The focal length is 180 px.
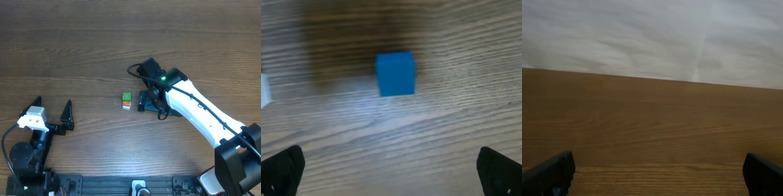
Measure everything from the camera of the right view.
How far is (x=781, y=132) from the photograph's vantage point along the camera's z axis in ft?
1.530

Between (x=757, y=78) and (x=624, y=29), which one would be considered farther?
(x=757, y=78)

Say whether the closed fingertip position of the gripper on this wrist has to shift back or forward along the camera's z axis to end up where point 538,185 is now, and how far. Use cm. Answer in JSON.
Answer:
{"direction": "back", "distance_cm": 2.2}

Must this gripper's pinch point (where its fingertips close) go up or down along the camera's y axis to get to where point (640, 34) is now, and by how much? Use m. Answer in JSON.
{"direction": "up", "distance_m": 0.244}

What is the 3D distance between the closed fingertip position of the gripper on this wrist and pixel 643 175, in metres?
0.218

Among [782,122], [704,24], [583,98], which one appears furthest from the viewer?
[704,24]

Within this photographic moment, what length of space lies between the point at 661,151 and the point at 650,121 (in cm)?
9.7

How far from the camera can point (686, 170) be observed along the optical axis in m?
0.312

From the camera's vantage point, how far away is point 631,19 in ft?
1.802

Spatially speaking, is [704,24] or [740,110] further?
[704,24]

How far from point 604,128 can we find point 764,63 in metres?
0.653

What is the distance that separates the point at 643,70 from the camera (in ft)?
2.105

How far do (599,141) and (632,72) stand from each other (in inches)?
13.55

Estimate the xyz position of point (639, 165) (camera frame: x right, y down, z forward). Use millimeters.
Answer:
(-22, 118, 308)

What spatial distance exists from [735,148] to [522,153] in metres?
0.410

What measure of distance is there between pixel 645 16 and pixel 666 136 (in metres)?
0.380

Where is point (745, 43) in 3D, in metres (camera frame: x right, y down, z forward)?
(0.340, -0.197, 0.631)

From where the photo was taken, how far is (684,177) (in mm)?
300

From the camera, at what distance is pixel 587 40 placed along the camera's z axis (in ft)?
1.859

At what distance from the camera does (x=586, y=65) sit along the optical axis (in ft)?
1.995

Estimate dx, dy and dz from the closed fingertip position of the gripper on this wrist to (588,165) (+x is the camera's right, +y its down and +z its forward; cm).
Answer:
(-10.9, 7.6, 20.0)

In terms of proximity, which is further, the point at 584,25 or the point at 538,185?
the point at 584,25

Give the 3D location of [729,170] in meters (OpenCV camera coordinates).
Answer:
(0.145, 0.136, 0.325)

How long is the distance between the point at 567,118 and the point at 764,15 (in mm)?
684

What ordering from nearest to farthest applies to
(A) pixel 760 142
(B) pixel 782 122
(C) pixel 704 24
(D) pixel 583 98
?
(A) pixel 760 142 → (D) pixel 583 98 → (B) pixel 782 122 → (C) pixel 704 24

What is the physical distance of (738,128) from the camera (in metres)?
0.450

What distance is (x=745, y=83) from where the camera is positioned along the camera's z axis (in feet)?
2.361
